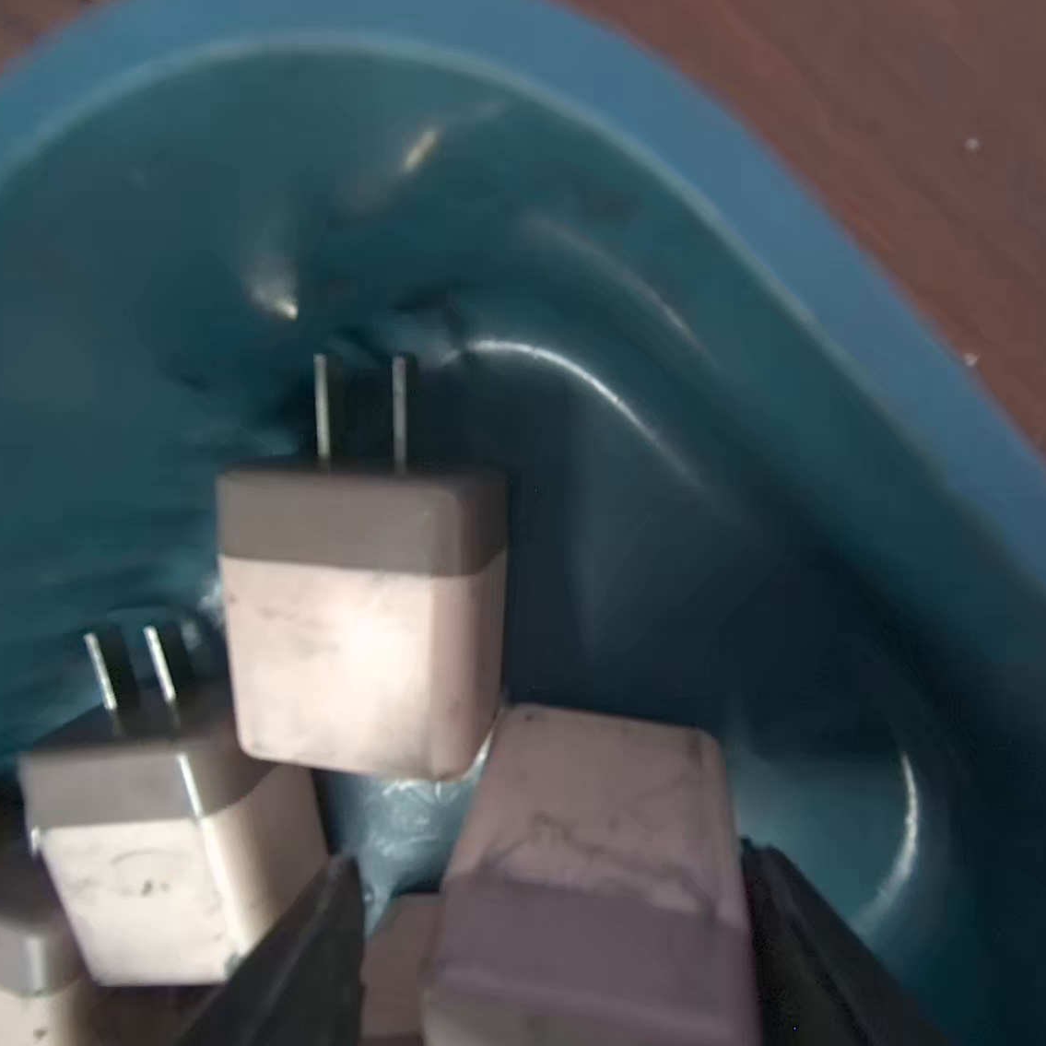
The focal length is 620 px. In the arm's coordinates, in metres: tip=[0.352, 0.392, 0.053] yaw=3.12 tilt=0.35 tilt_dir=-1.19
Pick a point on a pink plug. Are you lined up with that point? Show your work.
Pink plug: at (586, 847)
Going straight down, the gripper lands at: (548, 899)
Offset right in the image ≈ 0.007 m
Offset up in the image ≈ 0.016 m
Image right, in the arm's axes = (cos(yaw), sin(yaw)) = (cos(3.12), sin(3.12)) = (-1.000, 0.022)
Image up, in the arm's axes = (-sin(yaw), cos(yaw)) = (-0.022, -1.000)
Move = offset right × image right + offset up × image up = 0.007 × (-1.000, 0.022) + 0.016 × (-0.022, -1.000) = (-0.007, -0.016) m
Goal = tip + move = (0.352, 0.392) + (-0.007, -0.016) = (0.345, 0.376) m
Distance to move = √((-0.007)² + (-0.016)²) = 0.017 m
Lined up (within 0.02 m)? 0.017 < 0.02, so yes
